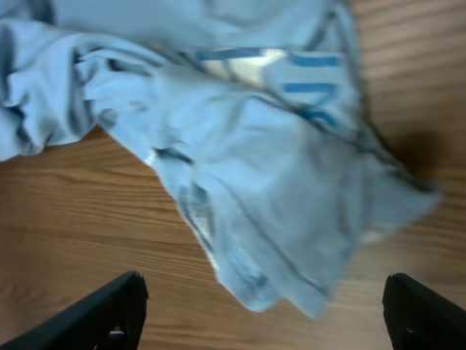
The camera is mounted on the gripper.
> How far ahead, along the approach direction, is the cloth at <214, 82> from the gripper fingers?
about 4.6in
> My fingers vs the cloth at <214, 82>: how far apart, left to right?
left by 1.2in
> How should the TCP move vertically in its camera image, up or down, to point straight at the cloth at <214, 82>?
up
